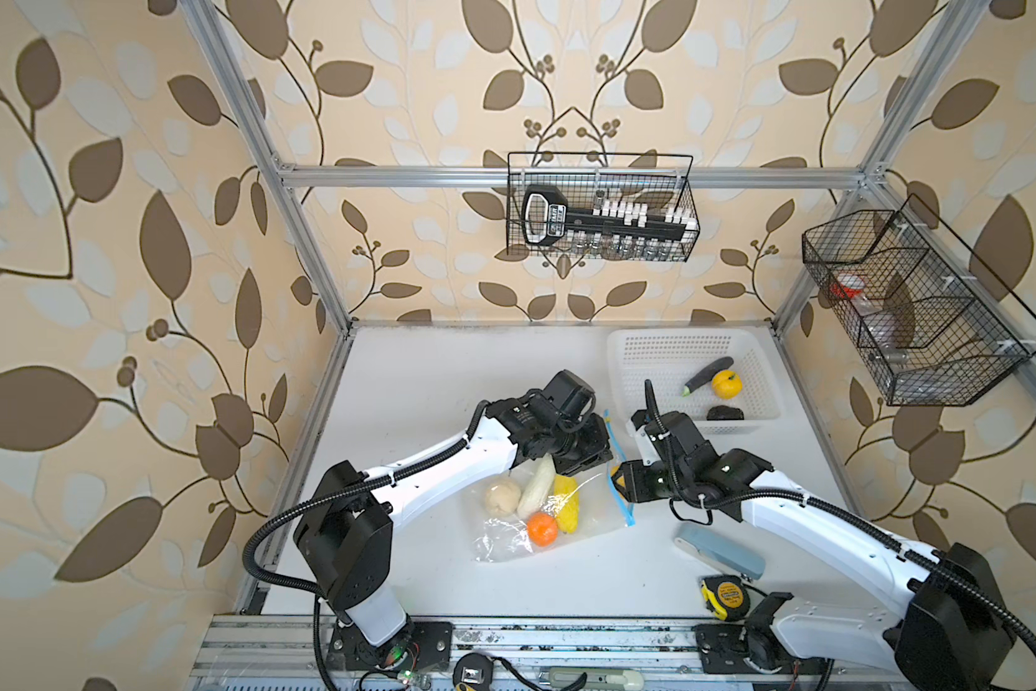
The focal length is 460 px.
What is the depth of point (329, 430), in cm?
103.1
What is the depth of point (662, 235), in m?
0.861
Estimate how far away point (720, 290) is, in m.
1.187
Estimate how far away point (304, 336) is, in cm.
108.9
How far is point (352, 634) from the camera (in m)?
0.761
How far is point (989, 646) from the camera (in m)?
0.422
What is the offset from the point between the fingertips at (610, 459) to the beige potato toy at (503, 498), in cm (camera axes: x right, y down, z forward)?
-19.1, 8.9, 7.5
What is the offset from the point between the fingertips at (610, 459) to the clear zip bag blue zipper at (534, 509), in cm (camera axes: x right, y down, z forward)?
-13.2, 11.1, 8.1
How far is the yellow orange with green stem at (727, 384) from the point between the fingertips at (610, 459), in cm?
39.7
